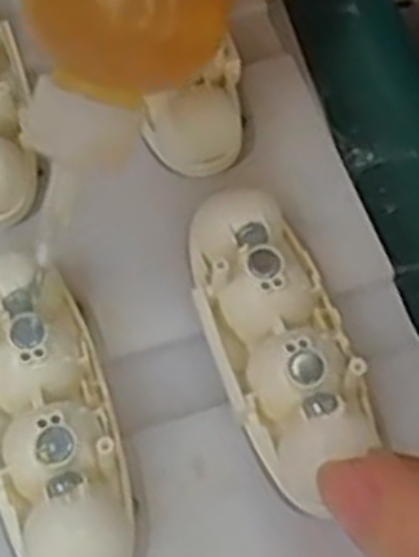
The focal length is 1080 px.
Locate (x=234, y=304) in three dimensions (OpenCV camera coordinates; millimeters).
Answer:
(5, 5, 208)

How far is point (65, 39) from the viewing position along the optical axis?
175mm

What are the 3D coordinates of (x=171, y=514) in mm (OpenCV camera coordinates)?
(-7, 41, 199)

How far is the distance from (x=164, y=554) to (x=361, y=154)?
0.353 ft

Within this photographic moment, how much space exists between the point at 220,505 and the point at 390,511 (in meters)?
0.049

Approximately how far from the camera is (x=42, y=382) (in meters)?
0.197

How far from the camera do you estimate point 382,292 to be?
0.728 ft

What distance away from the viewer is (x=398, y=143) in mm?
260

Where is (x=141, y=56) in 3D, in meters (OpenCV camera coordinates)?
(-0.011, -0.036, 0.174)

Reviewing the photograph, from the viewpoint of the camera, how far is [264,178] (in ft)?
0.758

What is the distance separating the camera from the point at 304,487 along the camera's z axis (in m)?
0.194

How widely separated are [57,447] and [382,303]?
0.073 meters

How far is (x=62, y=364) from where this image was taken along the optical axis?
0.649ft

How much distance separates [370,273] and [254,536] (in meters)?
0.058

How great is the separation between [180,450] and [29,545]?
3.3 centimetres

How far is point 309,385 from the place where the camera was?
197 millimetres

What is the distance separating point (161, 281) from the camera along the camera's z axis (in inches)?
8.65
